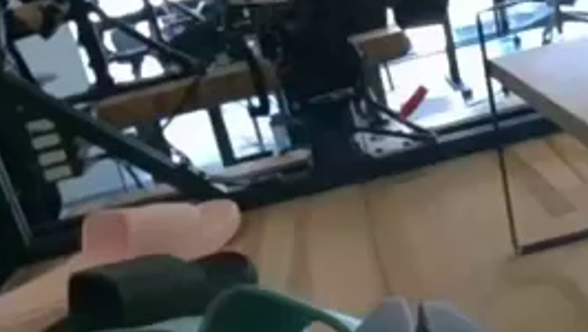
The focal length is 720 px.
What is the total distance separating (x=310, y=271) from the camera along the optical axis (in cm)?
57.0

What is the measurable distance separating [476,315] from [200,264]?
21.0cm

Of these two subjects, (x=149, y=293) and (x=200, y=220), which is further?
(x=200, y=220)

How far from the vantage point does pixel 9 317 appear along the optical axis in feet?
1.96

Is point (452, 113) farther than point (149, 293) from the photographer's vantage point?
Yes

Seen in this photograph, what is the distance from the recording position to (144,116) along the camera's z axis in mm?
1901

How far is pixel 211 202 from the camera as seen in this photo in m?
0.71

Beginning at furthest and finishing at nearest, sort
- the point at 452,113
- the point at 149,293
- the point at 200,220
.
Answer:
the point at 452,113
the point at 200,220
the point at 149,293

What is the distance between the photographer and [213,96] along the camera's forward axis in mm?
1955

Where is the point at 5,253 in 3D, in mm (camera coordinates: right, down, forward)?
(-302, 93, 784)

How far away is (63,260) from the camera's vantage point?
0.78 m

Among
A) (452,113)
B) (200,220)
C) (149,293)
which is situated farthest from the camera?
(452,113)

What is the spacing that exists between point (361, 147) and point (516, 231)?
10.61 inches

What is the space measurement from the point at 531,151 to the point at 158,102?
1.35m

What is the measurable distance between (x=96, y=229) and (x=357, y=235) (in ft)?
0.80

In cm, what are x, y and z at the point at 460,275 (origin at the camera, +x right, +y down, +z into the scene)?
(11.9, 7.8, 49.8)

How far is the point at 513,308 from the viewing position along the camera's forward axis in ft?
1.44

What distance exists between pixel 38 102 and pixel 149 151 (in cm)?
12.4

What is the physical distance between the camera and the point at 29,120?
0.82 meters

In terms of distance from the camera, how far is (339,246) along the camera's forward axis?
598 millimetres

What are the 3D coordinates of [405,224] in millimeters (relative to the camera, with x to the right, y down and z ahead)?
(96, 50, 609)

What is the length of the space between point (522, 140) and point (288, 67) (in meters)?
0.26

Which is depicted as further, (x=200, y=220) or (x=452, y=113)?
(x=452, y=113)
